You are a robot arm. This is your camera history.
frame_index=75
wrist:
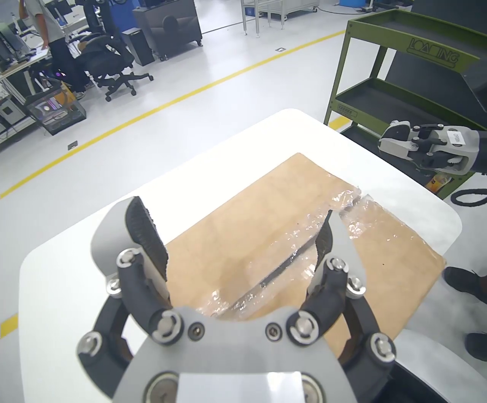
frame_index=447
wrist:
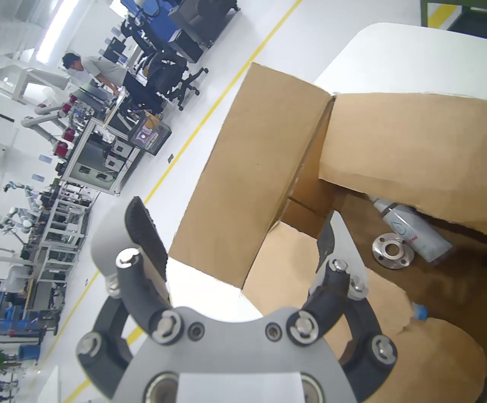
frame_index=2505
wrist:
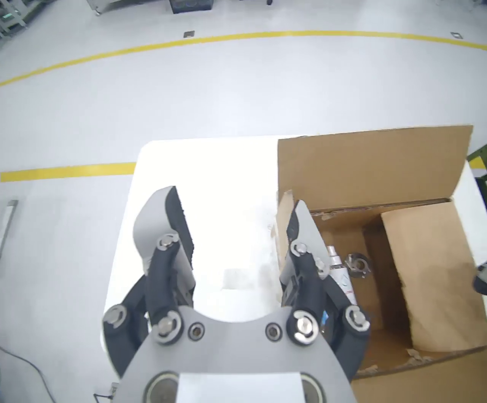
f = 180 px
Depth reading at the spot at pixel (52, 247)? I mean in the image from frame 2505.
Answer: 114 centimetres.
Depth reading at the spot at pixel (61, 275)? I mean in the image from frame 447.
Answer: 383 centimetres.
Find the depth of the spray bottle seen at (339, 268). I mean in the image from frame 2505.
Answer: 39 centimetres.
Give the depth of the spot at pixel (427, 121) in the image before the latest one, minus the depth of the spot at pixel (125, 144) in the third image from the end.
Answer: -154 centimetres.
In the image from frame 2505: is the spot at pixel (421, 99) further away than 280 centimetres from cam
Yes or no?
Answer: No.
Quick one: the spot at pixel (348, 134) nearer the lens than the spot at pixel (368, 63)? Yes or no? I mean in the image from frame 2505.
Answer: Yes.
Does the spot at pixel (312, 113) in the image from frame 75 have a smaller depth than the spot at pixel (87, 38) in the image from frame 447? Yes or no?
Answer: Yes.
